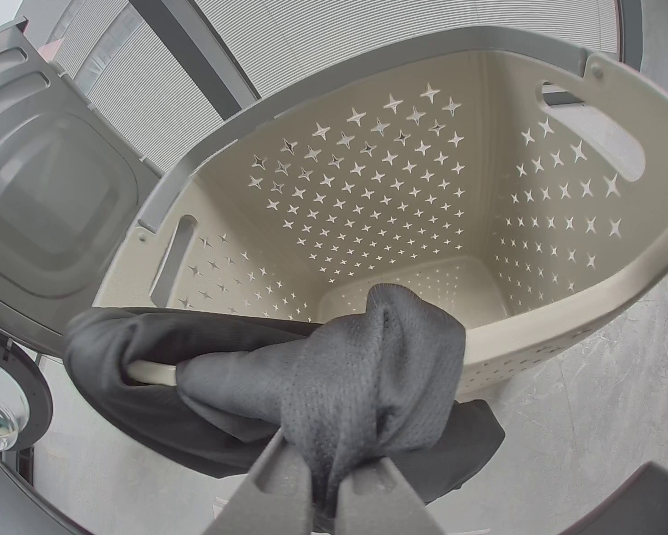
I'd like the distance from the camera to the spot at 135,141. Tell me briefly. Roughly 64.3 cm from the viewpoint.
How much extra distance from the camera does the spot at 128,165 have compared with the spot at 327,156? Tell me briefly. Close to 7.1 cm.
How far away from the viewer does the spot at 317,120 sit? Tell me briefly. 22.8 cm.
The spot at 199,189 vs the spot at 132,426, which is nearer the lens? Tell me briefly. Pretty sure it's the spot at 132,426.
From where this photo was taken, how far away is the spot at 208,149? Tell me briefly. The spot at 208,149 sits about 23.4 cm away.
Please estimate how far the spot at 317,120 lies from the spot at 199,189. Tell me briefly. About 15.5 cm.
